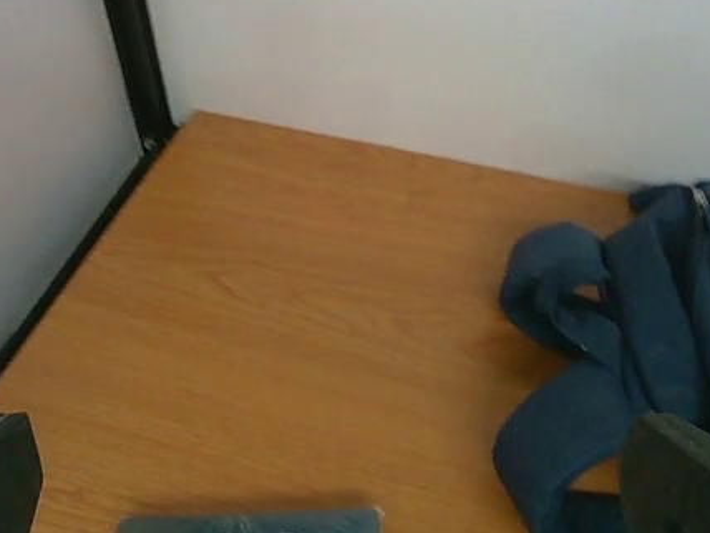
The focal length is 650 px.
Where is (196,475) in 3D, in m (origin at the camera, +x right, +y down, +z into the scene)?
(-0.099, 0.130, 0.411)

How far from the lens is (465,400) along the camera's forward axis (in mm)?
456

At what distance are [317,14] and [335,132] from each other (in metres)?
0.125

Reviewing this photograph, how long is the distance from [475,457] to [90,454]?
0.247m

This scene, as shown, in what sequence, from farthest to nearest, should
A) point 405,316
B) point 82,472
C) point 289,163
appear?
1. point 289,163
2. point 405,316
3. point 82,472

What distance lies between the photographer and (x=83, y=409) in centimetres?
43.5

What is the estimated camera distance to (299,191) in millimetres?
584

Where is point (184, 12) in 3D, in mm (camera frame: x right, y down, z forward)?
(-157, -234, 577)

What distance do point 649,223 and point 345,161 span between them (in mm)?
277

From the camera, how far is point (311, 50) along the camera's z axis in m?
0.573

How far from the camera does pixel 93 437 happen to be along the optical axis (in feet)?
1.384

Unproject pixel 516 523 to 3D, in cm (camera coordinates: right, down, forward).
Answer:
(9.7, 15.4, 40.3)

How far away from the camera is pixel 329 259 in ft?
1.748

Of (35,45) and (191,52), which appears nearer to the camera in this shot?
(35,45)

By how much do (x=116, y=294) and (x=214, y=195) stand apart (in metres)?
0.130

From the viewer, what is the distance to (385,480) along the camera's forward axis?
41.6cm

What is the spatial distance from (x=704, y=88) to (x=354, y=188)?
29.4 centimetres

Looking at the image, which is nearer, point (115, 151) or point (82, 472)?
point (82, 472)

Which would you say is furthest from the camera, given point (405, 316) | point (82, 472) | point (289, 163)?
point (289, 163)

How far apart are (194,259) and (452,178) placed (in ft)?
0.805

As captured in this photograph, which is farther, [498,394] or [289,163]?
[289,163]

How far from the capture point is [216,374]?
1.504 feet

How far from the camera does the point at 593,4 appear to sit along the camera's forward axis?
1.572ft
